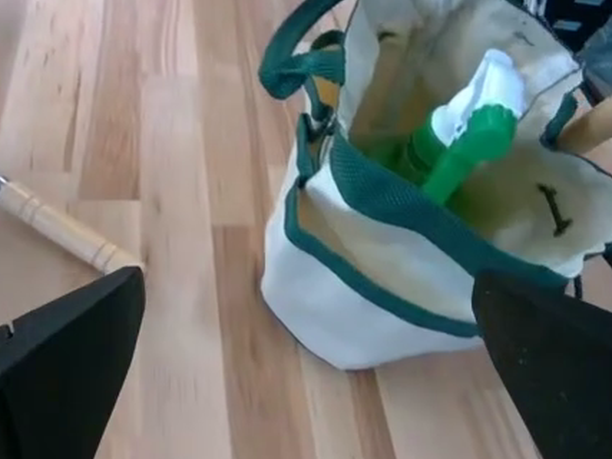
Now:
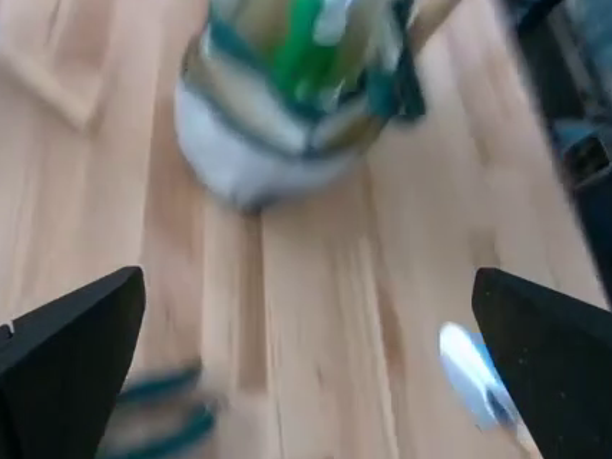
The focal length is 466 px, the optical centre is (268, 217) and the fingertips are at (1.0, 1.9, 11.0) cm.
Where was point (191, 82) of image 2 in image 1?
[299, 233]
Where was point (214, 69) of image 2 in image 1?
[338, 223]
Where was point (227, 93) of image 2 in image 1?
[363, 253]
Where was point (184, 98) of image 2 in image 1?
[287, 251]
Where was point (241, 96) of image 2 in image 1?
[386, 256]
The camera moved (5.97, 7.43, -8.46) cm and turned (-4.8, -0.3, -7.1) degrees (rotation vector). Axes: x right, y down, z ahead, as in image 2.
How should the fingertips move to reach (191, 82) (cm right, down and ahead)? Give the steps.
Same point in image 1: (299, 233)
Lens distortion: small
Corrected for the turn = (299, 233) rotated by (4.8, 0.3, 7.1) degrees = (302, 198)
Parallax in y = 198 − 82 = 116 px
Pixels from centre = 198 − 217 = -19 px
Depth = (focal length × move down − pixels from centre × move ahead) ÷ parallax = (466 × 7.43 − (-19) × (-8.46)) ÷ 116 = (3462.38 − 160.74) ÷ 116 = 3301.64 ÷ 116 = 28.5 cm
Right of the camera = (x − centre x) × depth ÷ focal length = (191 − 268) × 28.5 ÷ 466 = -4.7 cm
Down from the camera = (y − centre y) × depth ÷ focal length = (82 − 217) × 28.5 ÷ 466 = -8.3 cm
From the fingertips = (right, down, depth) − fingertips = (-4.7, -8.3, 28.5) − (1.0, 1.9, 11.0) = (-5.7, -10.2, 17.5) cm
Would the fingertips close on that exact spot? no
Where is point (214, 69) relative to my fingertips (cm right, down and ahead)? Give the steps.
Same point in image 1: (338, 223)
Lens distortion: small
Corrected for the turn = (338, 223) rotated by (4.8, 0.3, 7.1) degrees = (342, 193)
Parallax in x = 342 − 214 = 128 px
Pixels from centre = 342 − 268 = 74 px
Depth = (focal length × move right − pixels from centre × move ahead) ÷ parallax = (466 × 5.97 − 74 × (-8.46)) ÷ 128 = (2782.02 − (-626.04)) ÷ 128 = 3408.06 ÷ 128 = 26.6 cm
Right of the camera = (x − centre x) × depth ÷ focal length = (214 − 268) × 26.6 ÷ 466 = -3.1 cm
Down from the camera = (y − centre y) × depth ÷ focal length = (69 − 217) × 26.6 ÷ 466 = -8.4 cm
From the fingertips = (right, down, depth) − fingertips = (-3.1, -8.4, 26.6) − (1.0, 1.9, 11.0) = (-4.1, -10.3, 15.6) cm
Would the fingertips close on that exact spot? no
